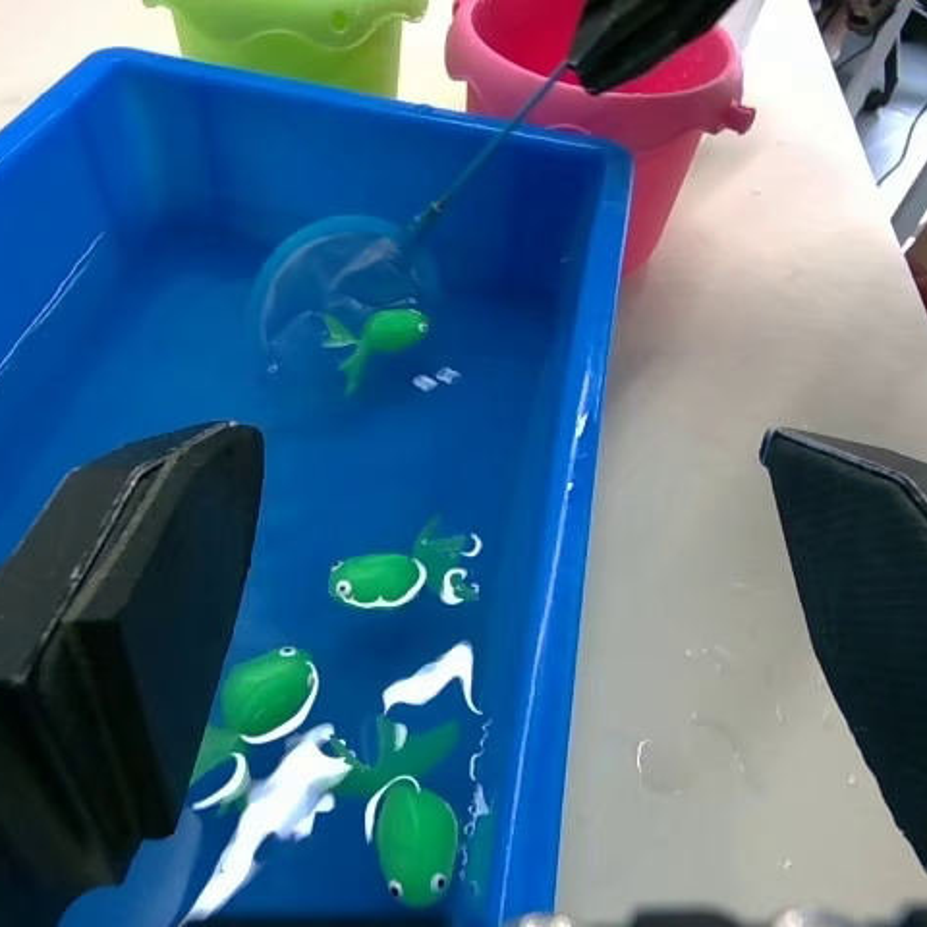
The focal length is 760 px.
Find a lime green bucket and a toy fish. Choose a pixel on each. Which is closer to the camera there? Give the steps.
Lime green bucket: at (342, 43), depth ≈ 27.3 cm
Toy fish: at (377, 580), depth ≈ 19.0 cm
Comparison: 19.0 < 27.3
Answer: toy fish
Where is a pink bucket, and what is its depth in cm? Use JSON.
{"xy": [493, 58], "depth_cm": 24.4}
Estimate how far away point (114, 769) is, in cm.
6.3
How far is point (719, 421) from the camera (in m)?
0.268
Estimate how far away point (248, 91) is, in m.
0.244
